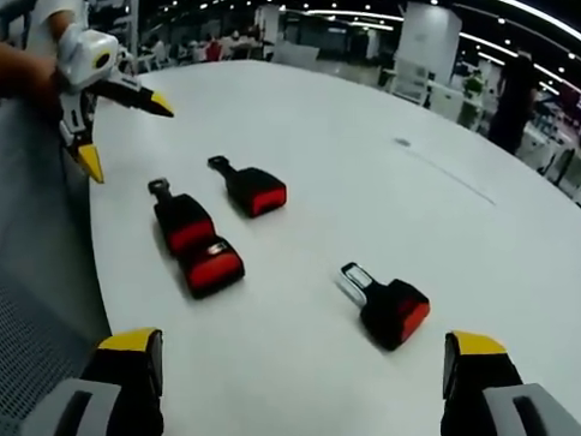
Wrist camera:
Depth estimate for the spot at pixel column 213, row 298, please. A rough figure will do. 215mm.
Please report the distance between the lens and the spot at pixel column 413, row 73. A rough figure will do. 2629mm.
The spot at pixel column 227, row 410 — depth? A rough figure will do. 142mm.
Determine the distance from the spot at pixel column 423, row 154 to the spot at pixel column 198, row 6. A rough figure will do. 6112mm.
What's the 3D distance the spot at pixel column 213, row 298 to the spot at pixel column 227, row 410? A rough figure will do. 102mm.
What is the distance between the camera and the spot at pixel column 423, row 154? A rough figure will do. 527mm.
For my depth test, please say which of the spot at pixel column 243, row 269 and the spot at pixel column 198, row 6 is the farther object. The spot at pixel column 198, row 6.
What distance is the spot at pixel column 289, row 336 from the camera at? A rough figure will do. 195mm.
